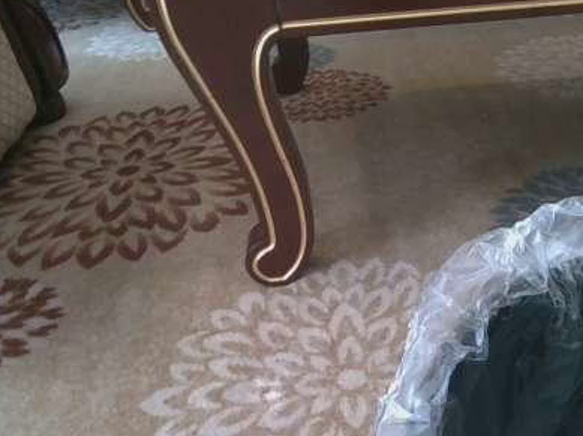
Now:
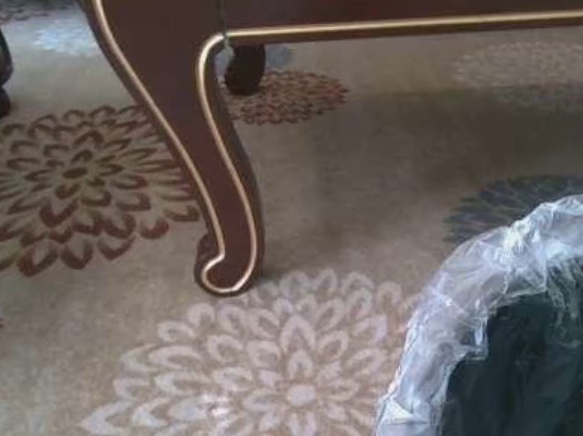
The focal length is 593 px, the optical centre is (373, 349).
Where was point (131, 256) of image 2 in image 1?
[183, 248]
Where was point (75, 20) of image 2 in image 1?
[124, 27]
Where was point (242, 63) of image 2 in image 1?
[284, 63]
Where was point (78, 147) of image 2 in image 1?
[131, 146]
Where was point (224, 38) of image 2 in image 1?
[279, 29]
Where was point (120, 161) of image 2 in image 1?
[171, 158]
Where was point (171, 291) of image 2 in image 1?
[223, 280]
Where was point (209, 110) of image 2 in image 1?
[264, 103]
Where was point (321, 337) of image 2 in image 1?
[370, 324]
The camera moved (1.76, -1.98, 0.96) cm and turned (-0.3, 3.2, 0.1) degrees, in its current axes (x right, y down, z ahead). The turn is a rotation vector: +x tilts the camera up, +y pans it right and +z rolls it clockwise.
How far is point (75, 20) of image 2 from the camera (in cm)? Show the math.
Same point in image 1: (124, 27)
Lens distortion: small
With the camera's turn undone = (124, 27) rotated by (0.3, -3.2, -0.1) degrees = (83, 15)
Shift in x = 83 - 75 = 8 px, too small to triangulate
Depth ≈ 167.9 cm
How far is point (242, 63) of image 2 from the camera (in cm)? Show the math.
Same point in image 1: (284, 63)
Lens distortion: small
With the camera's turn undone = (284, 63) rotated by (0.3, -3.2, -0.1) degrees = (249, 56)
Shift in x = 249 - 242 = 7 px, too small to triangulate
Depth ≈ 124.6 cm
